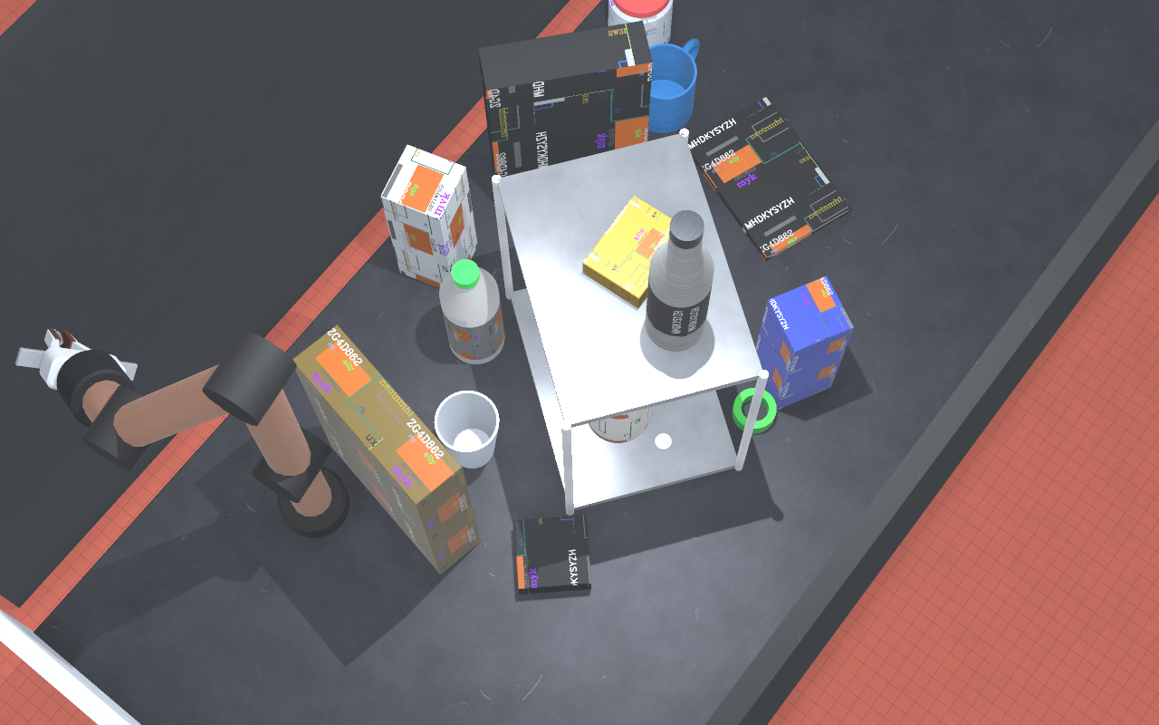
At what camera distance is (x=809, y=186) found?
209.7 cm

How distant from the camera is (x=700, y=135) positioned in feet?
6.965

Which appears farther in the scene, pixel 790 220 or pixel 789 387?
pixel 790 220

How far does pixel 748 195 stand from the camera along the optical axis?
82.43 inches

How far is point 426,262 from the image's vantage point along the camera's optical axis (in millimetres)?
2004

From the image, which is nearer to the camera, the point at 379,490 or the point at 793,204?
the point at 379,490

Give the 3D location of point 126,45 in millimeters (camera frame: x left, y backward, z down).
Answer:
(540, -2035, -377)

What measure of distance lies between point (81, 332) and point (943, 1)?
4.086ft

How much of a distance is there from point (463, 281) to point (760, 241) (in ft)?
1.354

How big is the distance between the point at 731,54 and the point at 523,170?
13.54 inches

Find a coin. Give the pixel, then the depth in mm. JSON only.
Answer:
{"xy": [663, 441], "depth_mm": 1983}

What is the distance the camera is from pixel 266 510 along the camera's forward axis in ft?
6.466

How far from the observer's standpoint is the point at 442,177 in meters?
1.883

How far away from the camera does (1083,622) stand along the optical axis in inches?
107.69

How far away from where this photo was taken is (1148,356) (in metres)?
2.893

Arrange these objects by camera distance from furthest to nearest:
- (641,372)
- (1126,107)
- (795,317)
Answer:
1. (1126,107)
2. (795,317)
3. (641,372)

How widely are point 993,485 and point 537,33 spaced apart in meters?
1.142

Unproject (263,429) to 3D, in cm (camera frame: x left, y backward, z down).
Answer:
(30.1, -162.8, 6.3)
